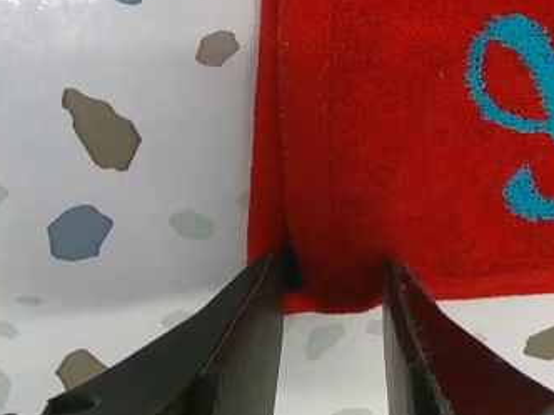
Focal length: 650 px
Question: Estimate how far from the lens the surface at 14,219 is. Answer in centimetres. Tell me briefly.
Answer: The distance from the camera to the surface at 14,219 is 14.3cm.

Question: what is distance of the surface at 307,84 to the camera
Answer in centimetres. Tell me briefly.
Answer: In camera coordinates, the surface at 307,84 has a depth of 12.6cm.

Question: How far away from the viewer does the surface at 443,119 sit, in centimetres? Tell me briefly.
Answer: The surface at 443,119 has a depth from the camera of 13.1cm.

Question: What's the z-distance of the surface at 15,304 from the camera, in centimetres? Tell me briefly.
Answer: Looking through the camera, the surface at 15,304 is about 15.6cm away.

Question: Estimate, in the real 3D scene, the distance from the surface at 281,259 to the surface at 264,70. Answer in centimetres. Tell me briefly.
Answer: The distance from the surface at 281,259 to the surface at 264,70 is 4.4cm.

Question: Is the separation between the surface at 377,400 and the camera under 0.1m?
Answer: No.

